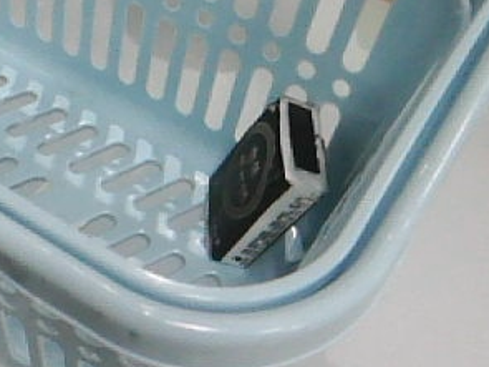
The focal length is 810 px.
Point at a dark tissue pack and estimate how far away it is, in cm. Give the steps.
Position in the image: (271, 178)
Edges: (210, 249), (318, 123)
Size in pixels = √((318 − 210)² + (249 − 123)²) = 166 px
True size ≈ 8.3 cm
Distance from the camera = focal length × true size / size in pixels = 810 × 8.3 / 166 = 40.5 cm
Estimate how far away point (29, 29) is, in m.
0.48
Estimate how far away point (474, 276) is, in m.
0.45
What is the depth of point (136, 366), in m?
0.29
